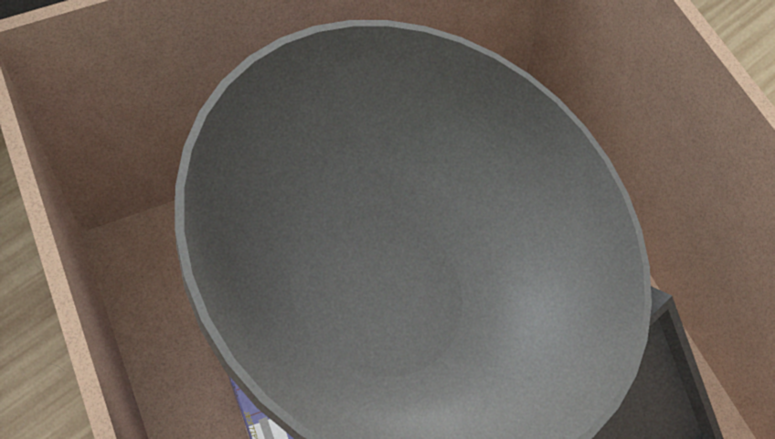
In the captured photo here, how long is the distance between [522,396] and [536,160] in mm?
104

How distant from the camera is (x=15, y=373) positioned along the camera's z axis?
54.9 cm

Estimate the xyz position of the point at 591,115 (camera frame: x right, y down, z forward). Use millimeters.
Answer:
(115, -59, 584)

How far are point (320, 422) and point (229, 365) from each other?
5.9 centimetres

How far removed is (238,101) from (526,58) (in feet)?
0.926

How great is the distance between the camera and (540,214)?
0.451 metres

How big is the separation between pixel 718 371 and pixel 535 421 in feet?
0.621

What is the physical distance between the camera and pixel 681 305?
561 mm

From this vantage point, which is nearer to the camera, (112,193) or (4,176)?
(112,193)

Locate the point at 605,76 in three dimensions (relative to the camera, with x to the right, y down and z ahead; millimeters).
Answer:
(116, -76, 553)

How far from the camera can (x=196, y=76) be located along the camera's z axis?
20.70 inches

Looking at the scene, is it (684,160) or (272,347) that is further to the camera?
(684,160)

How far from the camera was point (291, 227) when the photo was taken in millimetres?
429

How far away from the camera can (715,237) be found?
1.652ft

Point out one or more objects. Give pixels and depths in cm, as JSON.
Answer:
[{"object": "bowl", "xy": [409, 242], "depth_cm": 44.7}]

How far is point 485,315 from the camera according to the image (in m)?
0.443

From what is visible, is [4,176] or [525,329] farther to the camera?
[4,176]

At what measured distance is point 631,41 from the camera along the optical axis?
514 millimetres
